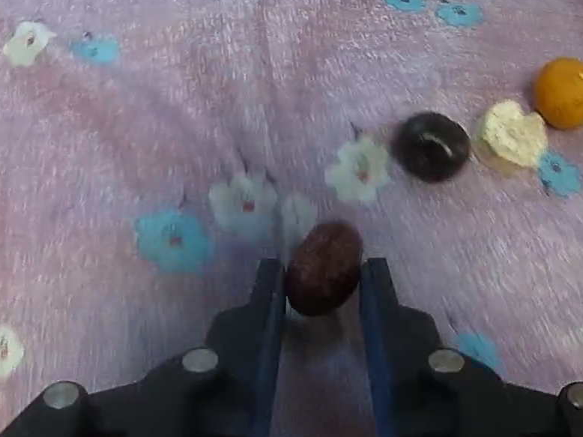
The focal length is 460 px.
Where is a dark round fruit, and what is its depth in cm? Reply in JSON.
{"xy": [429, 145], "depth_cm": 15.0}
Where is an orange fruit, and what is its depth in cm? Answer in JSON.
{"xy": [566, 94], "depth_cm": 17.0}
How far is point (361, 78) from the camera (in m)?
0.179
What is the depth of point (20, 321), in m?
0.113
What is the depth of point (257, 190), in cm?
14.7
